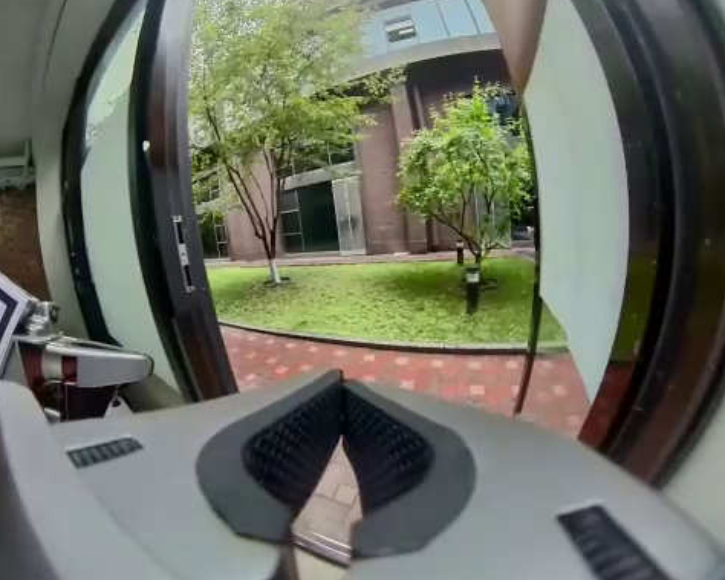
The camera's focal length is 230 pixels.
In the real scene, the spot at (159, 155) and the spot at (297, 201) are separated by 26 ft, point to point.
In the real scene, the spot at (172, 86) and the spot at (427, 155) are separated by 11 ft, point to point.
In the real scene, the spot at (231, 349) and the spot at (531, 257) are separated by 18 ft, point to point.
The spot at (159, 155) has a depth from the camera of 1 ft.
The distance between the camera and the spot at (427, 155) comes out to 10 ft.
The z-distance from the camera to the spot at (531, 257) is 14 ft.
